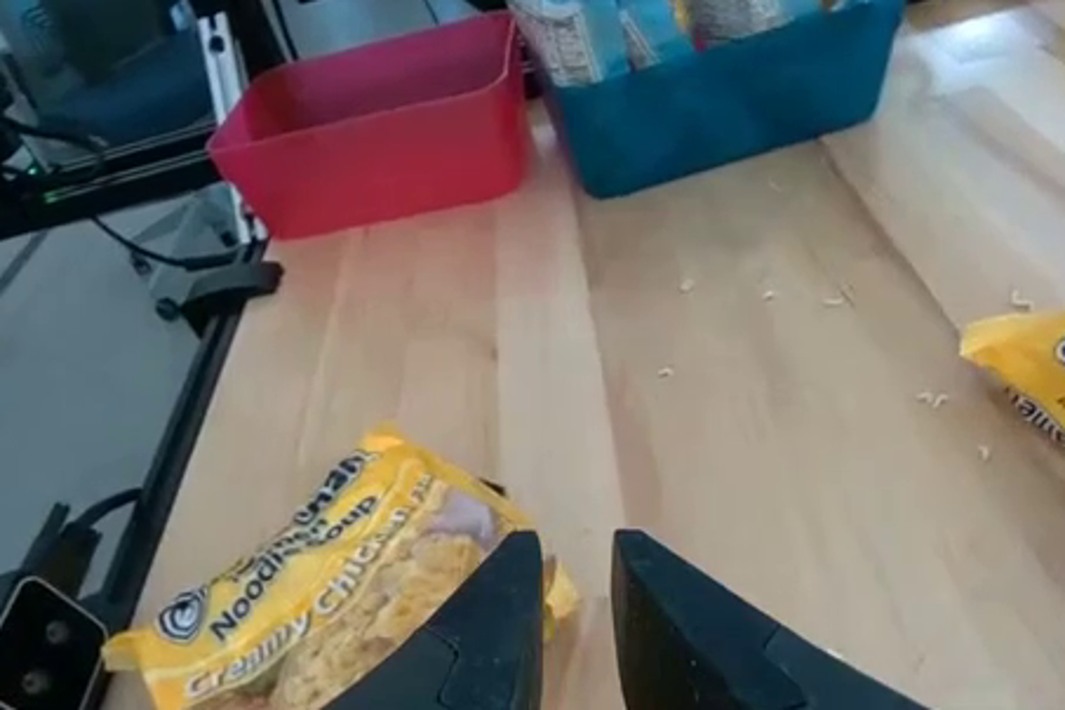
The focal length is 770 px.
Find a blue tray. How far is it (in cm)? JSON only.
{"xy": [781, 85], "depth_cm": 39.9}
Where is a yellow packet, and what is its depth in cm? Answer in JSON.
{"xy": [269, 638], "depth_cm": 23.2}
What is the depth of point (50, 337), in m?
2.21
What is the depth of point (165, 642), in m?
0.24
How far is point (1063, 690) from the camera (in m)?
0.20
